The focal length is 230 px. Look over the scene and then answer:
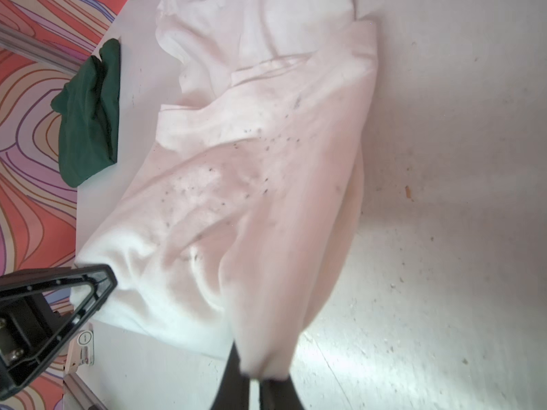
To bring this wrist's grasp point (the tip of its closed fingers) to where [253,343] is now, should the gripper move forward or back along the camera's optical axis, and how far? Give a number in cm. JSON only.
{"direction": "back", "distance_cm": 1.8}

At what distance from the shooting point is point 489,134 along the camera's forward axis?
0.433 feet

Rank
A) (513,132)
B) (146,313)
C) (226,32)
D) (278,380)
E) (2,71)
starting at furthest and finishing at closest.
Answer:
(2,71)
(226,32)
(146,313)
(513,132)
(278,380)

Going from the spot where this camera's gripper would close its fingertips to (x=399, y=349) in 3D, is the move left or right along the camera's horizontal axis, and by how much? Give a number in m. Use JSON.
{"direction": "right", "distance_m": 0.086}

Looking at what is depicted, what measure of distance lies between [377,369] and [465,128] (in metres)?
0.145

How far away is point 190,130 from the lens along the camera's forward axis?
0.735 ft

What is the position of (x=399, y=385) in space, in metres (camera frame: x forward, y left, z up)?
(0.147, -0.076, -0.102)

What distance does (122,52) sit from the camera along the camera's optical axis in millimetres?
418

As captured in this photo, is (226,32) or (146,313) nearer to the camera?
(146,313)

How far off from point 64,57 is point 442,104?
2.790 ft

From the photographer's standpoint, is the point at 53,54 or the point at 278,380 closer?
the point at 278,380

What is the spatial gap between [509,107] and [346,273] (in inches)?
4.76

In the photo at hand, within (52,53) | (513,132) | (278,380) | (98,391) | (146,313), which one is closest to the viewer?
(278,380)

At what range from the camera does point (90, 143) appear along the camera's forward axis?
39.6cm

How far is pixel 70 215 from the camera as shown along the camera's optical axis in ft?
1.881

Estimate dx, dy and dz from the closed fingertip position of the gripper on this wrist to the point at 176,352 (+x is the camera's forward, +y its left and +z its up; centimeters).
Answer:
(18.0, 11.1, -12.0)

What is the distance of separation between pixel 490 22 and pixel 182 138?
23.2 cm

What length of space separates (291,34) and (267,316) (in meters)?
0.199

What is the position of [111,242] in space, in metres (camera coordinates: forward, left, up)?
(0.165, 0.125, -0.027)

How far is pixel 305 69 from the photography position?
0.171 meters

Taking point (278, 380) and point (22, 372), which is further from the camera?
point (22, 372)

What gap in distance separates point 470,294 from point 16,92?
2.881ft

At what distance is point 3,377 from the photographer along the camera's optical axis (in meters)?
0.130

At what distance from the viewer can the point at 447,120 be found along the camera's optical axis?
142 mm

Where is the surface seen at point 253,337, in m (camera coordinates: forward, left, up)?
(0.077, 0.007, -0.041)

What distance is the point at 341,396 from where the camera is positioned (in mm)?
165

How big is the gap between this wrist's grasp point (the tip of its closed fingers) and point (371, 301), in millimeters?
98
